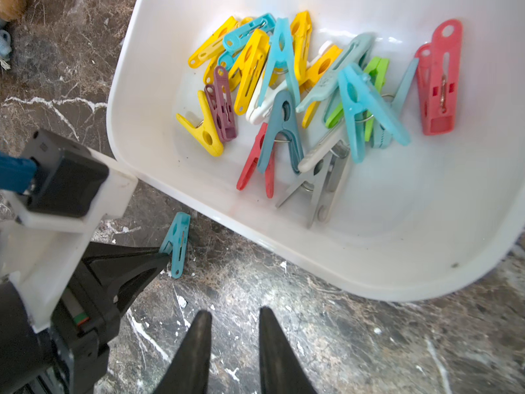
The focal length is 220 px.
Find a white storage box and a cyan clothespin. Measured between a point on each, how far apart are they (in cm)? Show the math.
White storage box: pixel (432, 211), depth ~ 13.5 cm
Cyan clothespin: pixel (174, 244), depth ~ 20.8 cm
Difference across the image ~ 18.1 cm
Depth difference = 20.8 - 13.5 = 7.3 cm
Distance = sqrt(difference across the image**2 + depth difference**2) = sqrt(18.1**2 + 7.3**2) = 19.5 cm
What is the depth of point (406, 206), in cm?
14.7
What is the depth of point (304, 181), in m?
0.17
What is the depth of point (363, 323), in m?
0.16
